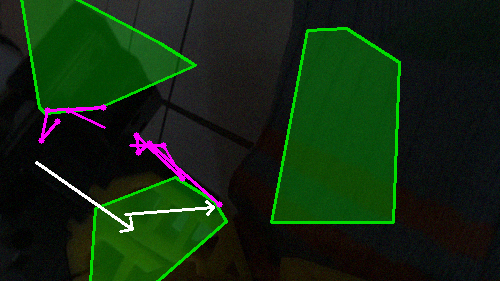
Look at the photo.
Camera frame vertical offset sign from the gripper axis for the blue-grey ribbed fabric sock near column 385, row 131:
up
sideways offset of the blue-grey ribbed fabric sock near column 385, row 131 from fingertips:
0.043 metres to the right
